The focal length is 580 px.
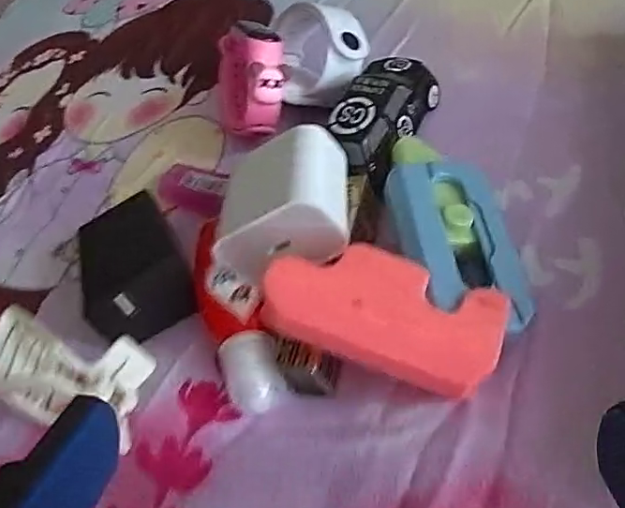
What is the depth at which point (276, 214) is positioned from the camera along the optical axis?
0.574 feet

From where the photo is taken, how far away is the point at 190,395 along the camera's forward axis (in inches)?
7.73

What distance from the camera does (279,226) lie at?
178 millimetres

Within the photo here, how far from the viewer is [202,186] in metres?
0.247

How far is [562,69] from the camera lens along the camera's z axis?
0.229 m

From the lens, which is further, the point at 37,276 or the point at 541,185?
the point at 37,276

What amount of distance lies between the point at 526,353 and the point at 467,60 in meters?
0.147

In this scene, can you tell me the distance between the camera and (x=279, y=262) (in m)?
0.164

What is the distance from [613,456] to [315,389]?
0.102 meters

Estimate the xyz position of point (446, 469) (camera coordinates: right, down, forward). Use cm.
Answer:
(3.8, 6.2, 15.4)

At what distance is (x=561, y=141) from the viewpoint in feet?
0.684

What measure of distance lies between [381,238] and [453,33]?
0.125 meters

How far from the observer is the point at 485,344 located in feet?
0.504

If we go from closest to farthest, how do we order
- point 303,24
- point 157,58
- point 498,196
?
point 498,196
point 303,24
point 157,58

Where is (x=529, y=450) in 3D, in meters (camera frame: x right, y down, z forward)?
(0.061, 0.057, 0.149)

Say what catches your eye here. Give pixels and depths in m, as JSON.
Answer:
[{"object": "black toy car", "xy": [385, 111], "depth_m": 0.219}, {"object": "black box", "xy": [131, 276], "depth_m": 0.202}, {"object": "white charger block", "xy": [290, 189], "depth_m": 0.176}, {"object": "white ribbed clip", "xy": [42, 365], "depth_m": 0.171}, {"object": "pink can", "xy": [255, 78], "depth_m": 0.235}]

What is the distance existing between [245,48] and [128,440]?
166mm

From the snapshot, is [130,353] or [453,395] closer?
[453,395]
